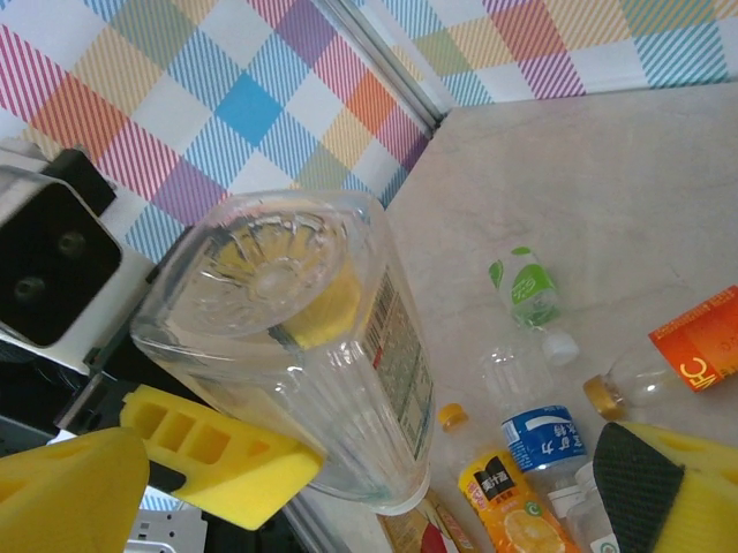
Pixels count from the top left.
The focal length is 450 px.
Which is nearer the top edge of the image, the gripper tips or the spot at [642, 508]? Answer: the gripper tips
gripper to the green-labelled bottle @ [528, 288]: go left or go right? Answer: right
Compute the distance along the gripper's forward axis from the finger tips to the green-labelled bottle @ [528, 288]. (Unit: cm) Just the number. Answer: 37.1
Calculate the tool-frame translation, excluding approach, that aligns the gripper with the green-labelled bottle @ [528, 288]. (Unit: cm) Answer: right 17.7; down 15.6
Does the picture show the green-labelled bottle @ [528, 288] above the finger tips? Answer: yes
